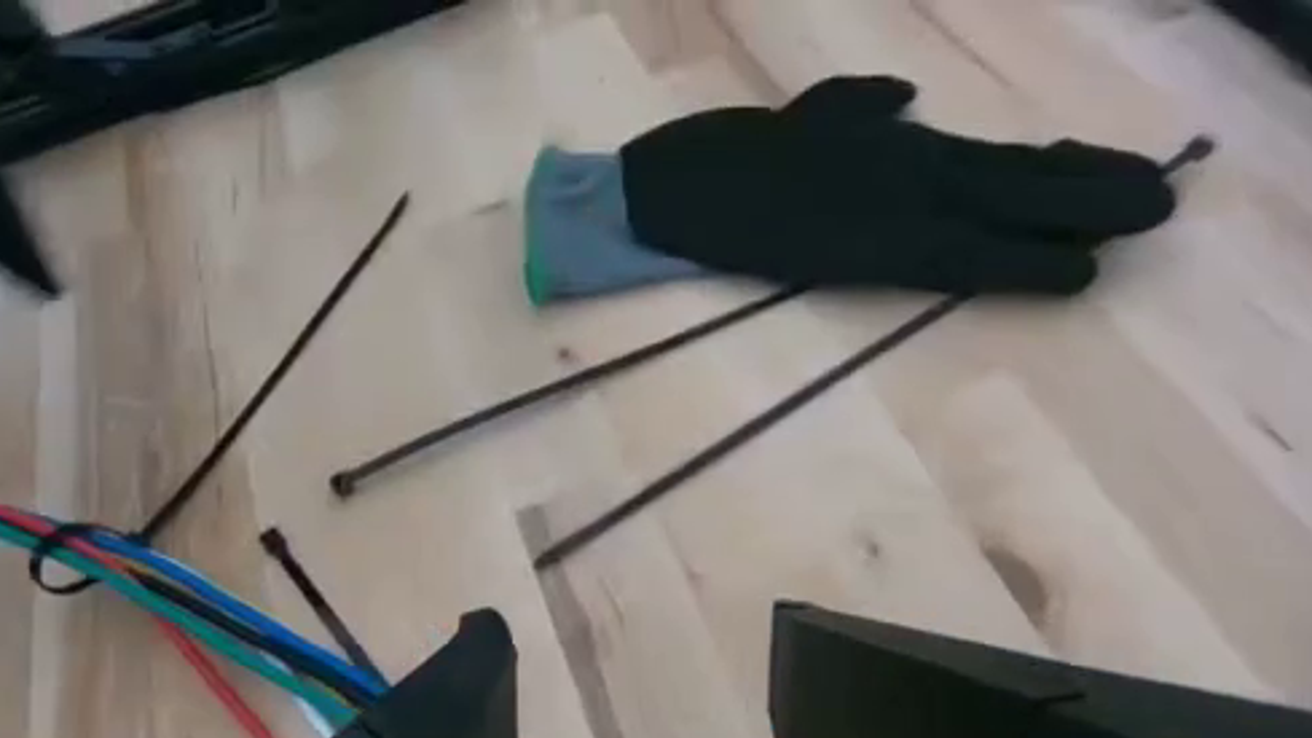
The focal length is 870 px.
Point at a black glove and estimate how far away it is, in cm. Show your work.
Location: (814, 191)
Endpoints: (622, 170), (1174, 197)
Span in the image = √((1174 - 622)² + (197 - 170)²) = 553 px
Actual span ≈ 19.8 cm
Distance = focal length · actual span / span in the image = 870 · 19.8 / 553 = 31.2 cm
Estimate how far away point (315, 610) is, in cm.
29.5
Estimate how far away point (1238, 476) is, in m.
0.265
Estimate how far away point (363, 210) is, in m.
0.401
